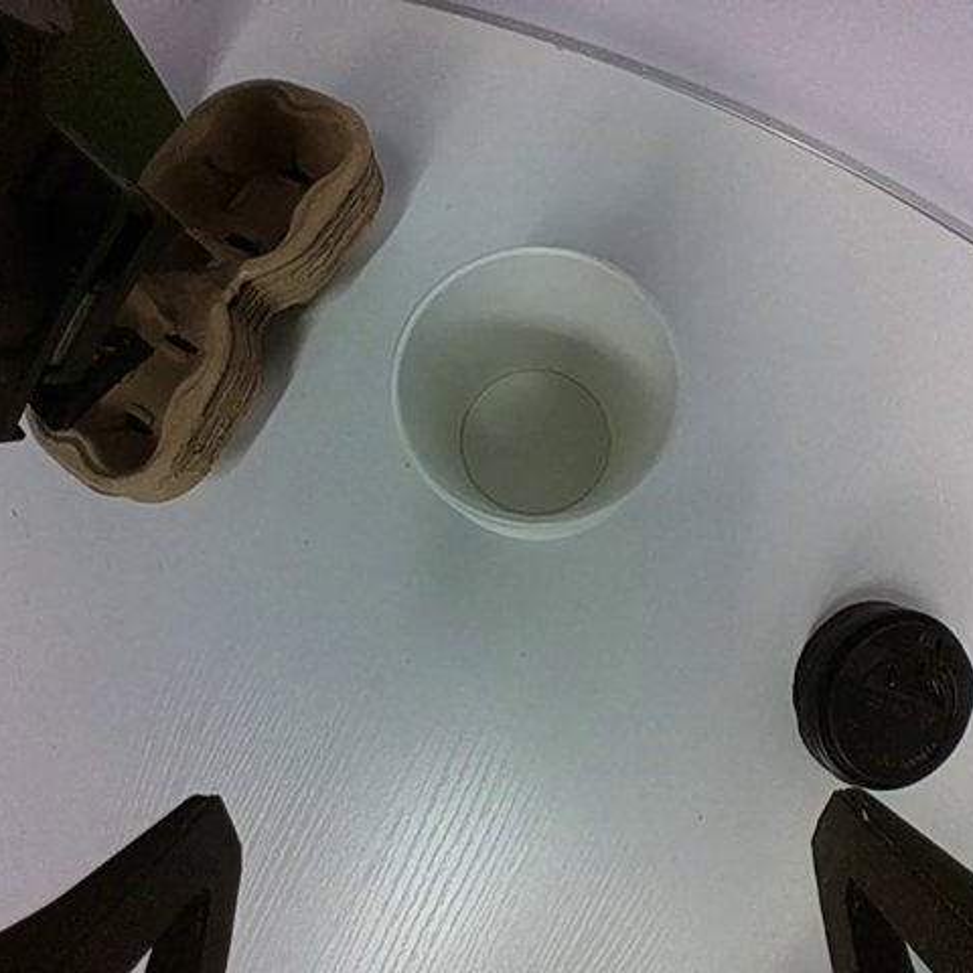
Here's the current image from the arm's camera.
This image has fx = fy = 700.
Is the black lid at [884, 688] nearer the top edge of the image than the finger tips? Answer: yes
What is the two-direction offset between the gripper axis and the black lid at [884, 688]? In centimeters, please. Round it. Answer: right by 17 centimeters / down by 12 centimeters
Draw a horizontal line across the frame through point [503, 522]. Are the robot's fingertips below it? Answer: yes
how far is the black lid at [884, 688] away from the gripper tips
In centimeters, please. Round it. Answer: 26 centimeters
